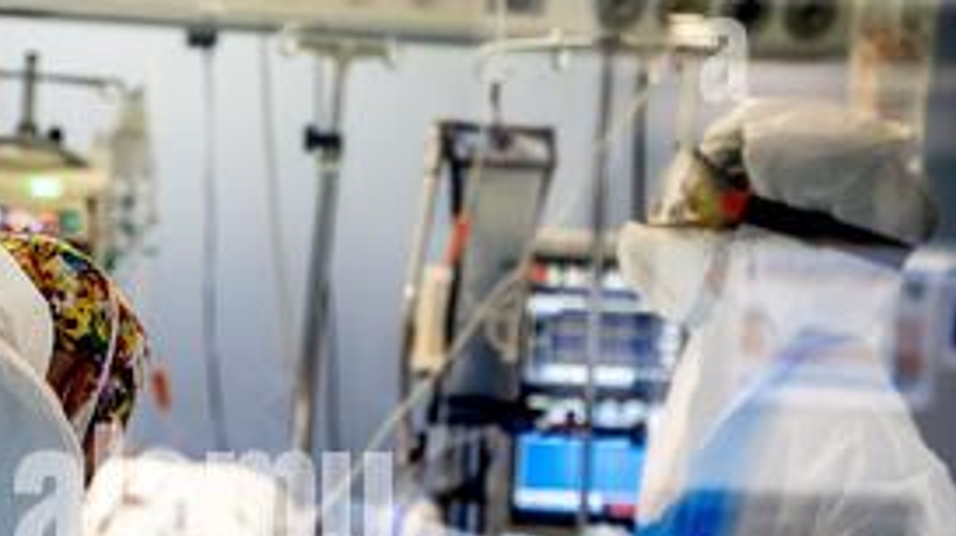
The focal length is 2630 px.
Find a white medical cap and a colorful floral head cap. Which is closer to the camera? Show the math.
White medical cap: pixel (828, 166), depth ~ 278.2 cm
Colorful floral head cap: pixel (85, 327), depth ~ 243.2 cm
Depths: 243.2 < 278.2
Answer: colorful floral head cap
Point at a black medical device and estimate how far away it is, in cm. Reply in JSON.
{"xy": [569, 394], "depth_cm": 350.5}
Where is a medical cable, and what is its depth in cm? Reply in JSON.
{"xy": [474, 320], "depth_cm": 376.2}
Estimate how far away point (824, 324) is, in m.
2.780
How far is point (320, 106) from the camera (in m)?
3.052
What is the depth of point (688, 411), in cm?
293.4
